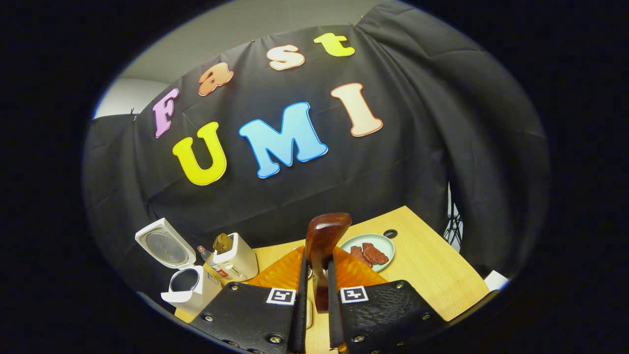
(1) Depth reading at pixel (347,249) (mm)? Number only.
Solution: 506
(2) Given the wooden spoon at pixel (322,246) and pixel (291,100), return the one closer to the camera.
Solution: wooden spoon at pixel (322,246)
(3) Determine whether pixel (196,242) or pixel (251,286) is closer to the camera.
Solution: pixel (251,286)
